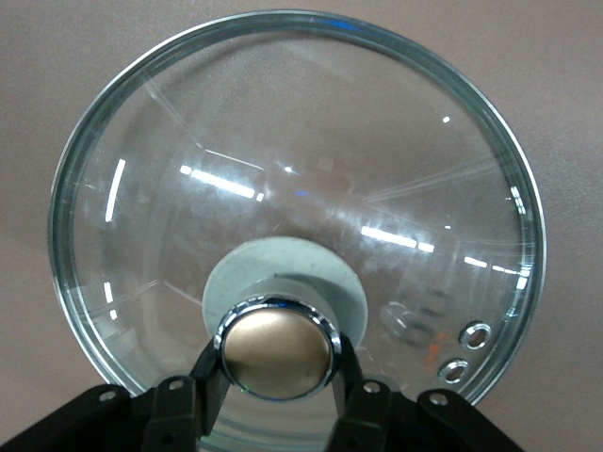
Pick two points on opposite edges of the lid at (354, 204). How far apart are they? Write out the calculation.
Physical size ≈ 22.9 cm
Endpoints: (51, 199), (539, 208)
Size in the image = √((539 − 51)² + (208 − 199)²) = 488 px
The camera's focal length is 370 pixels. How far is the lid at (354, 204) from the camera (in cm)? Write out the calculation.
Distance from the camera = focal length × physical size ÷ size in the image = 370 × 22.9 ÷ 488 = 17.4 cm
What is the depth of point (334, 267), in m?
0.141
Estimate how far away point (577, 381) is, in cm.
19.8
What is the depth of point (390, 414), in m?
0.106
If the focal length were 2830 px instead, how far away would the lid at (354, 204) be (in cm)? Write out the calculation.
Distance from the camera = focal length × physical size ÷ size in the image = 2830 × 22.9 ÷ 488 = 132.8 cm
